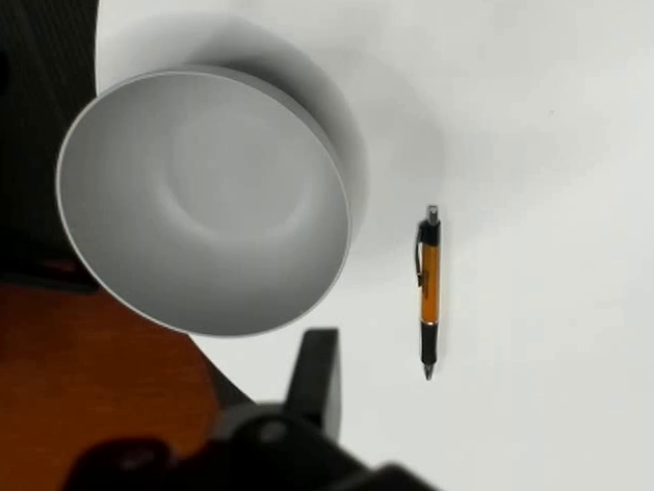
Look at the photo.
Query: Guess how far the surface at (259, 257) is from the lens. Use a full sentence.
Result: As far as I can tell, the surface at (259, 257) is 20.0 inches from the camera.
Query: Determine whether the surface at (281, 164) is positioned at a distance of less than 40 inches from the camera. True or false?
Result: True
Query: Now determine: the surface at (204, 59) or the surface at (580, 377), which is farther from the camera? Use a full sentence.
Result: In terms of distance to the camera, between the surface at (204, 59) and the surface at (580, 377) the larger belongs to the surface at (580, 377).
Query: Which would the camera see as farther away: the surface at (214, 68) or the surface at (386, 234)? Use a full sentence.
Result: Checking the surface at (214, 68) against the surface at (386, 234), the farther from the camera turns out to be the surface at (386, 234).
